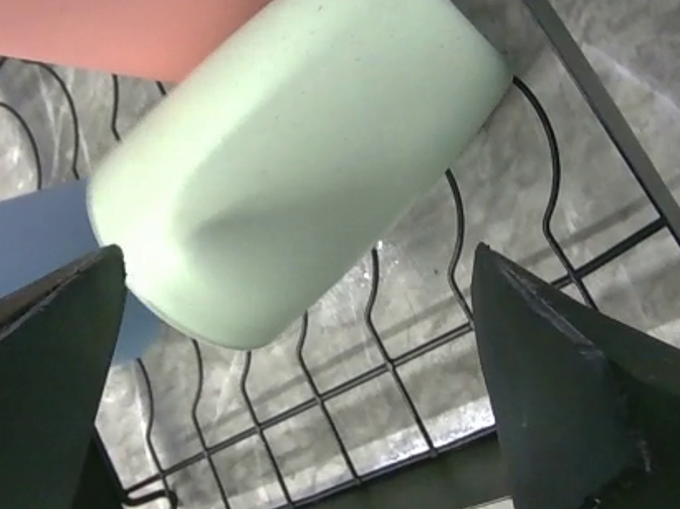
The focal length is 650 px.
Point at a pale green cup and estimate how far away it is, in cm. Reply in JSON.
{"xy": [247, 194], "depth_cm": 15.8}
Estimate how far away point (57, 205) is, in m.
0.263
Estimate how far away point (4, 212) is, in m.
0.249
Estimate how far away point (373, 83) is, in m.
0.154
